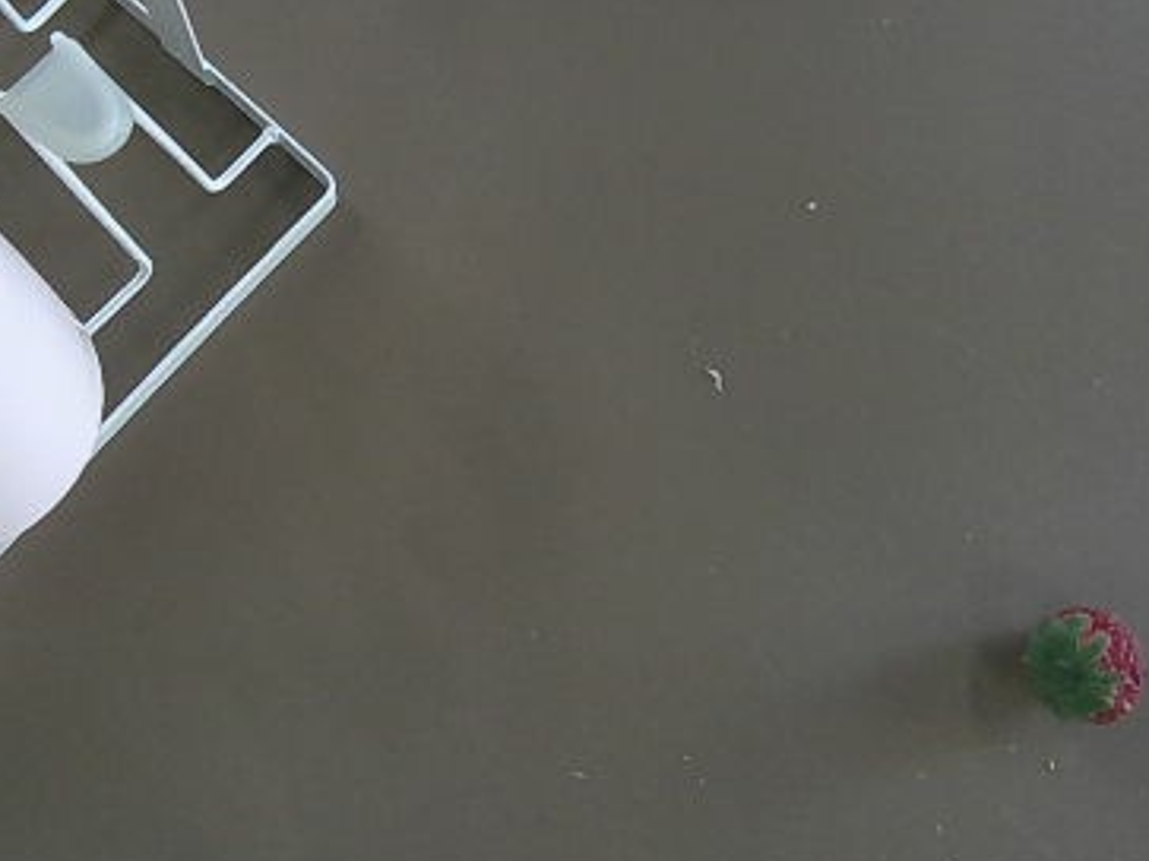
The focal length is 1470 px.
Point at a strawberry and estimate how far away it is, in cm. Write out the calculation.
Pixel: (1084, 663)
Edge pixels: (1027, 653), (1143, 674)
Span in pixels = √((1143 - 1027)² + (674 - 653)²) = 118 px
Real span ≈ 3.3 cm
Distance = focal length × real span / span in pixels = 1470 × 3.3 / 118 = 41.1 cm
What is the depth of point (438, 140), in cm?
48.1
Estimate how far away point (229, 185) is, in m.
0.473
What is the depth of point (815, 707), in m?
0.443
